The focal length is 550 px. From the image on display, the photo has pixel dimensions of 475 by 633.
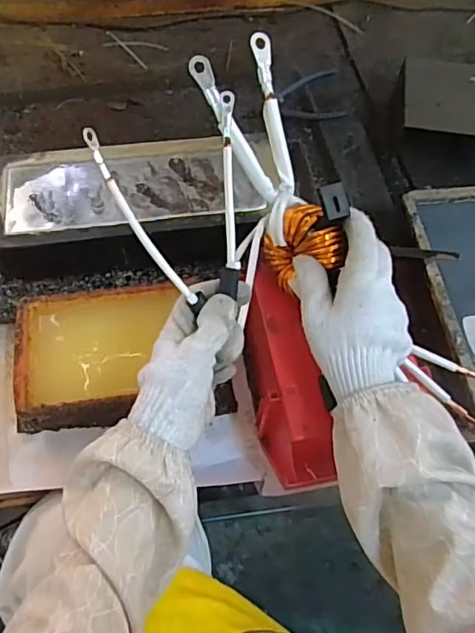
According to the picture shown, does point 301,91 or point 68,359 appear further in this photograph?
point 301,91

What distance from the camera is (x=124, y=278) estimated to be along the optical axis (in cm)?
67.1

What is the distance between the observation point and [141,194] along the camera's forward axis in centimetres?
63.5

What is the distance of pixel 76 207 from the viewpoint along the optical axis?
0.632 meters

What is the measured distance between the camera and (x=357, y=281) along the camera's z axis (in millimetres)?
443

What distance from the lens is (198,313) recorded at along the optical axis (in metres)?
0.441

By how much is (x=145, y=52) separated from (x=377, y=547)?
0.818 m

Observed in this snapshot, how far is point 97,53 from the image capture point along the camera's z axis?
89.2 cm

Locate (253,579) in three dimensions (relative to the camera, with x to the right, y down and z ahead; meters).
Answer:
(0.034, 0.580, 1.256)

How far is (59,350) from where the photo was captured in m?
0.561

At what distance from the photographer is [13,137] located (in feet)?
2.544

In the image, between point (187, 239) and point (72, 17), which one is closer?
point (187, 239)

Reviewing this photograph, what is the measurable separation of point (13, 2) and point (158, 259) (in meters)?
0.756

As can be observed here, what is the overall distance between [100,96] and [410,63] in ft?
1.504

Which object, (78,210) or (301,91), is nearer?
(78,210)

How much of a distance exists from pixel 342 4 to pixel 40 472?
92.8 cm

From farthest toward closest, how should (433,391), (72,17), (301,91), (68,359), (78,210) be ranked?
(72,17)
(301,91)
(78,210)
(68,359)
(433,391)

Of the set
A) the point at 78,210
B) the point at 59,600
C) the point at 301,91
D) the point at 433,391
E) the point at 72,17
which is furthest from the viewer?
the point at 72,17

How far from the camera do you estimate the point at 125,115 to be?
79.4 cm

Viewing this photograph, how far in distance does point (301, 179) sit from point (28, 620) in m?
0.536

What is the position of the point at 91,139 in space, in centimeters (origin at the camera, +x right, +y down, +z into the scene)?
(-10.2, -12.3, 37.6)

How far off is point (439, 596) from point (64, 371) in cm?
37.4

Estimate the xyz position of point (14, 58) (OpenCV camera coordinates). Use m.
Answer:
(-0.366, -0.423, 0.873)
